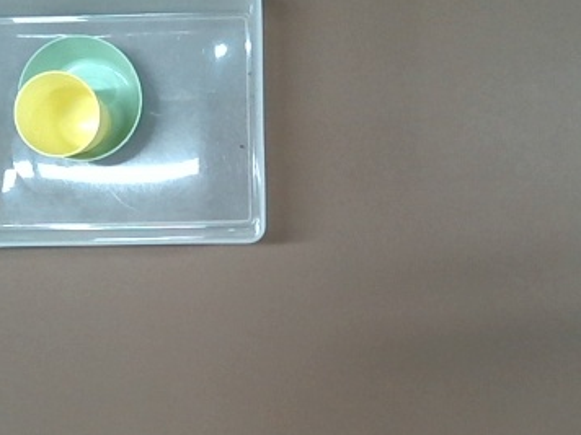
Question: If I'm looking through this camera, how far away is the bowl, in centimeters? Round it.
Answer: 65 centimetres

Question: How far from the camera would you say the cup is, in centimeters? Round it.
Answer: 57 centimetres

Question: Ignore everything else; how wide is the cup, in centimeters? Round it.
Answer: 8 centimetres

